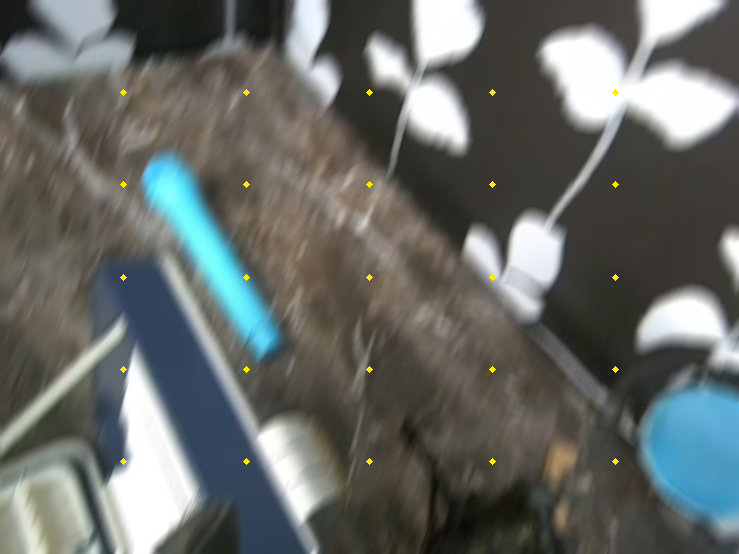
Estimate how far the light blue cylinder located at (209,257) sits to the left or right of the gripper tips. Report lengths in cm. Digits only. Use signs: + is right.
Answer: -20.9
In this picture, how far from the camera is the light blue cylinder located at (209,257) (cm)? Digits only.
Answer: 42.0
